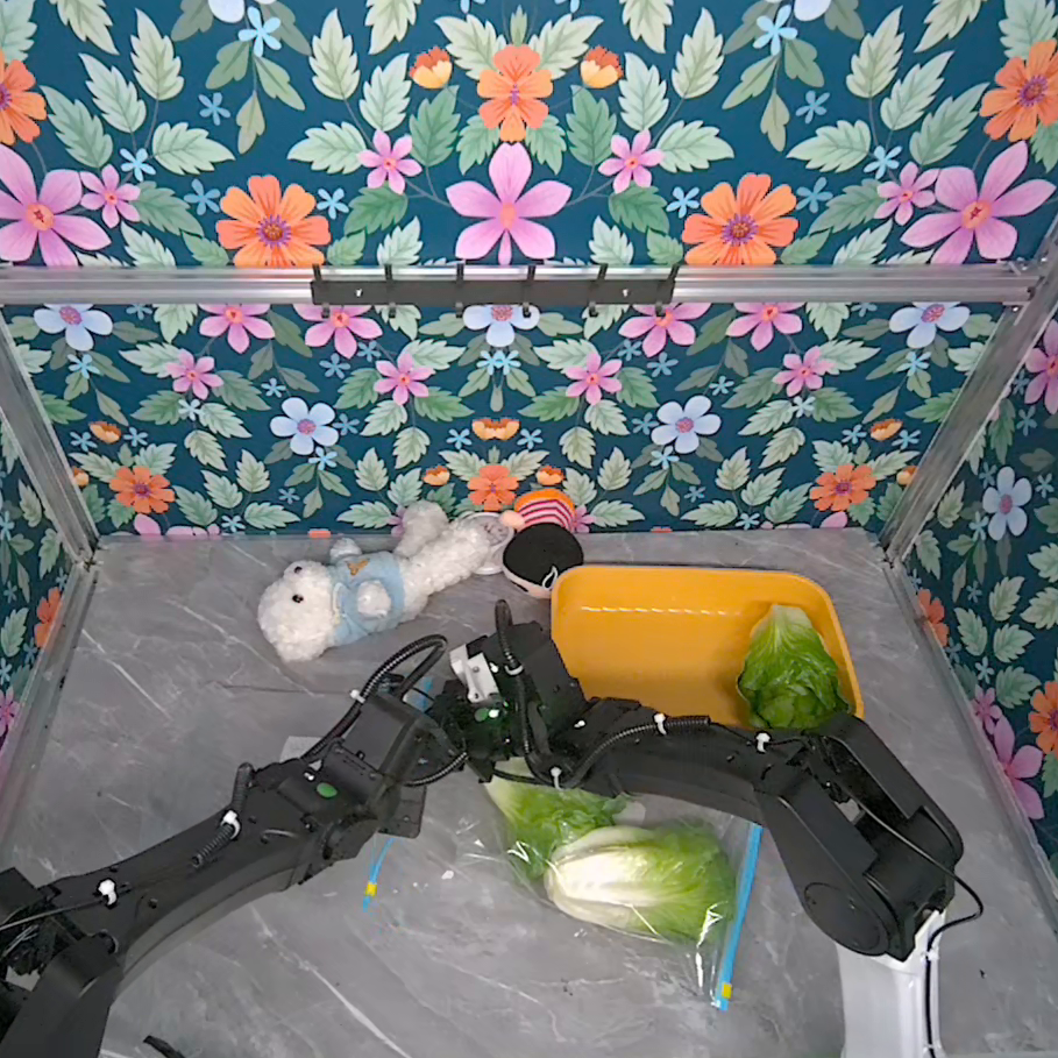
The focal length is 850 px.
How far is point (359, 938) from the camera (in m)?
0.88
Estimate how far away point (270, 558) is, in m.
1.22
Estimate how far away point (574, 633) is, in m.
1.10
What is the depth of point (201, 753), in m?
1.00
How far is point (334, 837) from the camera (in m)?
0.62
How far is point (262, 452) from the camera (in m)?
1.16
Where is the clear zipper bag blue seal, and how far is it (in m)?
(668, 877), 0.823 m
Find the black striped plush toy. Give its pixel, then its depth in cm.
(542, 540), 113.4 cm
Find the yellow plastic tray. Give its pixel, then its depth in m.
(666, 634), 1.108 m
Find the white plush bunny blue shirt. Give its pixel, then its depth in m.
(305, 609), 1.045 m
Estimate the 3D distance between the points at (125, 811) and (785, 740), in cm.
71.8
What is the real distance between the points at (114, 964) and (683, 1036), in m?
0.59
